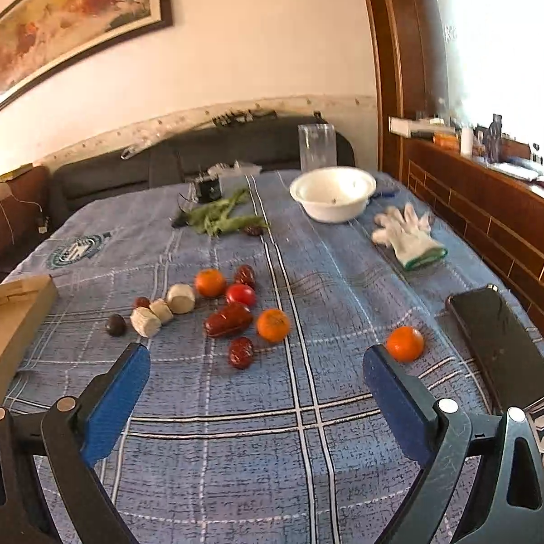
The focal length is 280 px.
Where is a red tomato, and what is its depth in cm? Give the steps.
Location: (238, 293)
Edge pixels: (226, 291), (255, 297)
Size in pixels = √((255 - 226)² + (297 - 291)²) = 30 px
True size ≈ 3.1 cm
Depth = focal length × true size / size in pixels = 280 × 3.1 / 30 = 28.9 cm
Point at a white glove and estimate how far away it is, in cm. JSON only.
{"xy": [407, 234], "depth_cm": 35.2}
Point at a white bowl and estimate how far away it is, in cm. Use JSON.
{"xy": [334, 195], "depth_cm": 50.1}
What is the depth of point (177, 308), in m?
0.302
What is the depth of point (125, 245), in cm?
48.2
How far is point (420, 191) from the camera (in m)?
0.892
